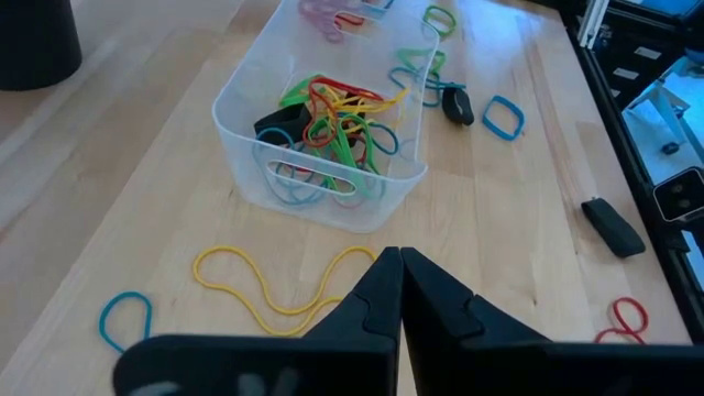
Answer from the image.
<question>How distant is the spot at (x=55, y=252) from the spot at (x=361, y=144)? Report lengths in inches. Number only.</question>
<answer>9.3</answer>
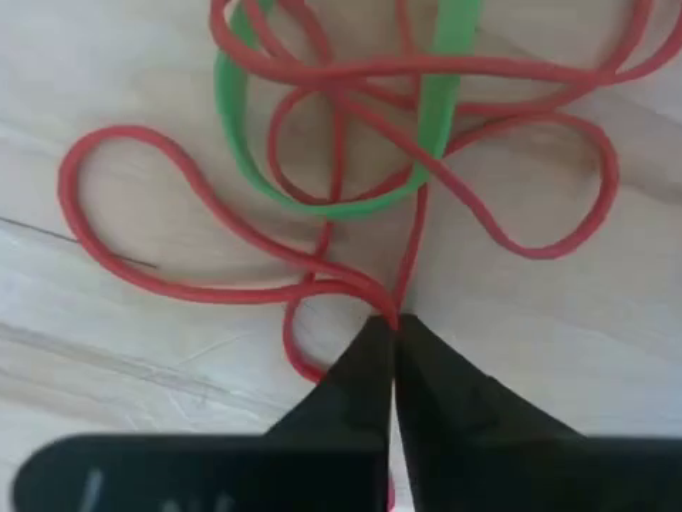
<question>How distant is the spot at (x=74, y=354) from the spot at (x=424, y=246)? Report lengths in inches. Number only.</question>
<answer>3.0</answer>
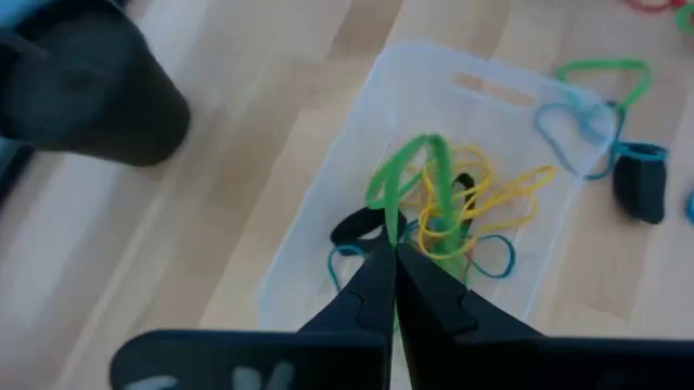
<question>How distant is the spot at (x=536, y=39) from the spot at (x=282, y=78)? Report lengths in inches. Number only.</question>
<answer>8.8</answer>
